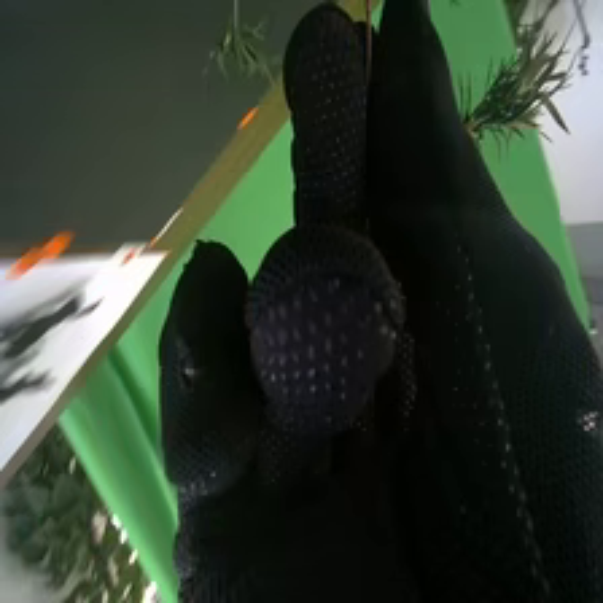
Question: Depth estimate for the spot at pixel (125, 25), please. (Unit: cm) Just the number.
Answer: 12.6

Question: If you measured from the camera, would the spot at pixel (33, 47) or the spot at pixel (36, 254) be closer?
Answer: spot at pixel (33, 47)

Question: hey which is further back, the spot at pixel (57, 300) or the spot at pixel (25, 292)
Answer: spot at pixel (57, 300)

